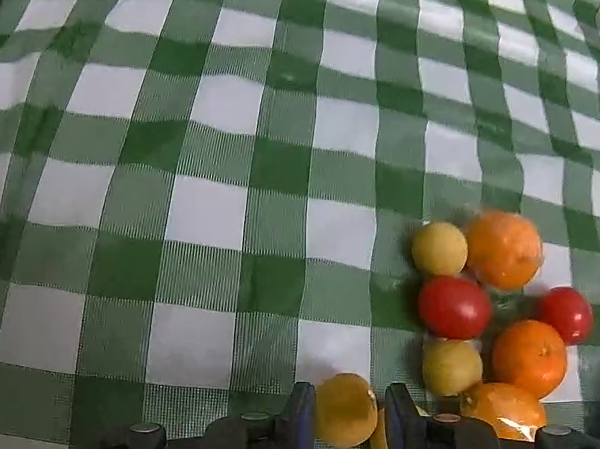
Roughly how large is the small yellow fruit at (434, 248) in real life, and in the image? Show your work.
Physical span ≈ 2.6 cm
Edges: (411, 248), (466, 248)
Span in the image = 466 − 411 = 55 px
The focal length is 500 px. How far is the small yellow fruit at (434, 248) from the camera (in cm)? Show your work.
Depth = focal length × physical span ÷ span in the image = 500 × 2.6 ÷ 55 = 23.6 cm
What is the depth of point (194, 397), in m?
0.181
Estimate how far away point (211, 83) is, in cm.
22.9
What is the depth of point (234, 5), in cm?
25.4
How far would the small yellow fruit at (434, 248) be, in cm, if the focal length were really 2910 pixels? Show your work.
Depth = focal length × physical span ÷ span in the image = 2910 × 2.6 ÷ 55 = 137.6 cm
